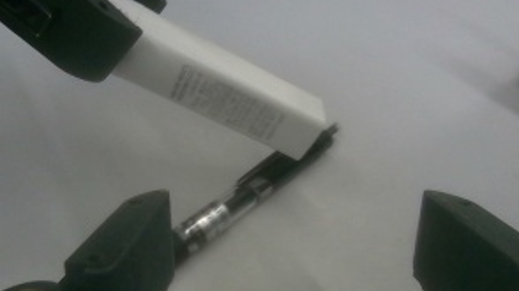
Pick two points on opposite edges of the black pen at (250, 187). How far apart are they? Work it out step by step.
True size ≈ 1.3 cm
Opposite edges: (242, 176), (261, 201)
Size in pixels = √((261 − 242)² + (201 − 176)²) = 31 px
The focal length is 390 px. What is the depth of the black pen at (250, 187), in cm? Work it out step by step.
Distance = focal length × true size / size in pixels = 390 × 1.3 / 31 = 16.4 cm
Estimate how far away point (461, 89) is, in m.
0.23
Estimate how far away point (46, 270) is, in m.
0.14
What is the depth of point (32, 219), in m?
0.15
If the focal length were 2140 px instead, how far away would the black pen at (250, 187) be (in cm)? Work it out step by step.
Distance = focal length × true size / size in pixels = 2140 × 1.3 / 31 = 89.7 cm
